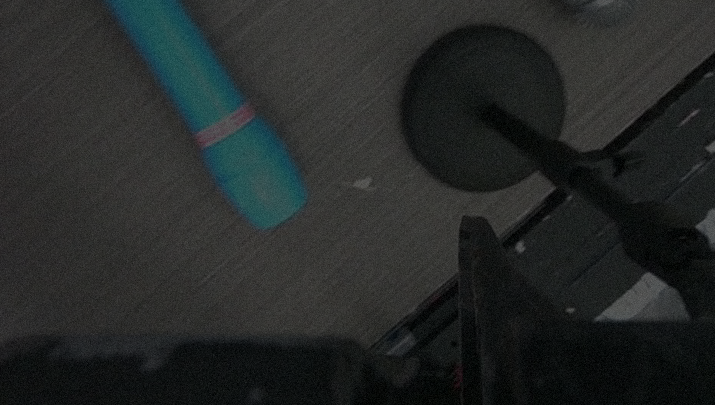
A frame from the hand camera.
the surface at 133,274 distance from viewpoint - 44.6 cm.
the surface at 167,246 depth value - 44.3 cm.
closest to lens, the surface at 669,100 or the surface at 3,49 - The surface at 3,49.
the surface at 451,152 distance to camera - 43.1 cm.
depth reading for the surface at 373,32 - 41.5 cm.
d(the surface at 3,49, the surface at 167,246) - 14.4 cm.
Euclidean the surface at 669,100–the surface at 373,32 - 23.5 cm.
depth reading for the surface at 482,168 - 43.8 cm.
